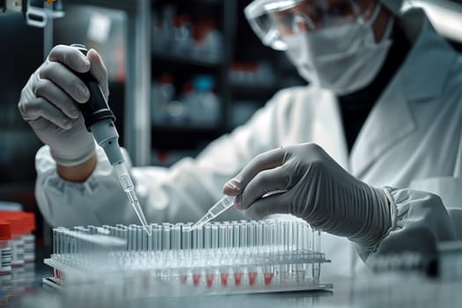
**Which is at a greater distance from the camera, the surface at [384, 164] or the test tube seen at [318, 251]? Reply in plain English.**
That's the surface at [384, 164].

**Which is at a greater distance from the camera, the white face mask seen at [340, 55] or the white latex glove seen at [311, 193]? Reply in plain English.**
That's the white face mask.

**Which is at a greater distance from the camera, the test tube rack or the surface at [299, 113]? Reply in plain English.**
That's the surface at [299, 113].

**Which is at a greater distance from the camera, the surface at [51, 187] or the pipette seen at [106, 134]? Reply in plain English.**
That's the surface at [51, 187].

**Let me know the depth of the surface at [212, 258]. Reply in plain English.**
That's 901 millimetres.

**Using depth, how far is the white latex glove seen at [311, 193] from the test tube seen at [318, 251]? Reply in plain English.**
Around 75 millimetres.

